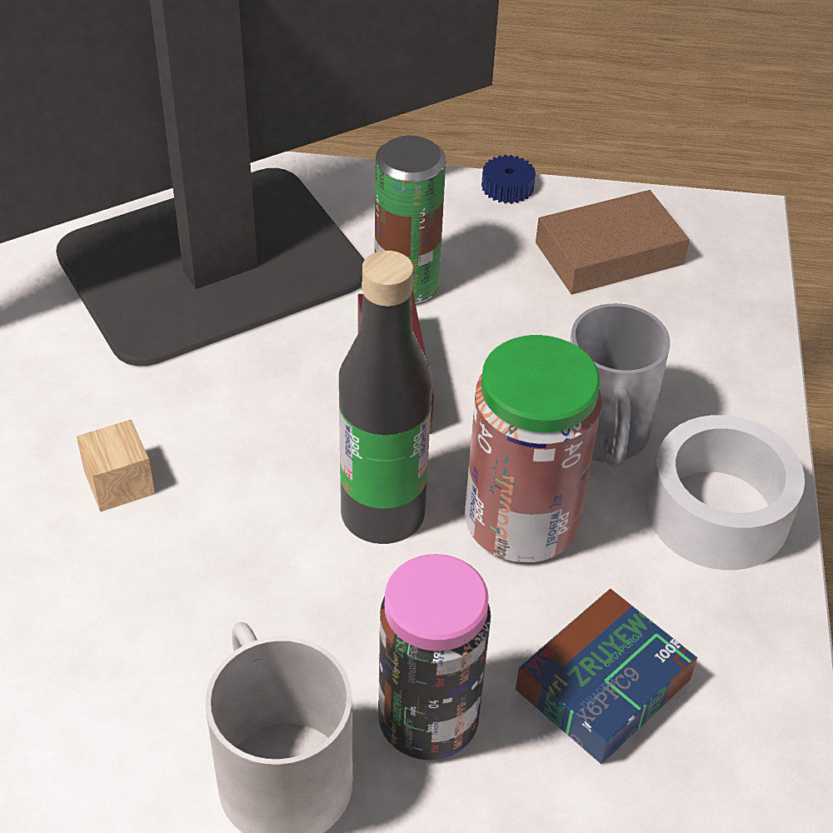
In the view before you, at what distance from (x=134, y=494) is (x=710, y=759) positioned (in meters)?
0.430

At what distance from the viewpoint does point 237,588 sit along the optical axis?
97.2 centimetres

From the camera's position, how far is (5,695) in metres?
0.911

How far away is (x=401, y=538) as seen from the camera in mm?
1000

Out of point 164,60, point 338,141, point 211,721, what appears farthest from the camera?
point 338,141

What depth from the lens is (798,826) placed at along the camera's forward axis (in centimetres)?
86.7

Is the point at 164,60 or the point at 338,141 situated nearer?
the point at 164,60

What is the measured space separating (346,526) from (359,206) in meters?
0.350

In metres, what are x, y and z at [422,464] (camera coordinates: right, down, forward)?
(0.004, 0.032, 0.959)

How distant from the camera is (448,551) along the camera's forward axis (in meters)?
0.997

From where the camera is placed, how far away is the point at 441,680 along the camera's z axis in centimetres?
81.6

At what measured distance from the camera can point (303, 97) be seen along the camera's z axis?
1111 mm

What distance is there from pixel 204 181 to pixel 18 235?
5.60 inches

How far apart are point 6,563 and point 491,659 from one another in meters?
0.337

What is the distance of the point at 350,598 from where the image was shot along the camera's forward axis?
96.9 cm

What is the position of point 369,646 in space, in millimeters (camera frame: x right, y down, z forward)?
(-31, 151, 944)

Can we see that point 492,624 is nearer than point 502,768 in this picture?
No
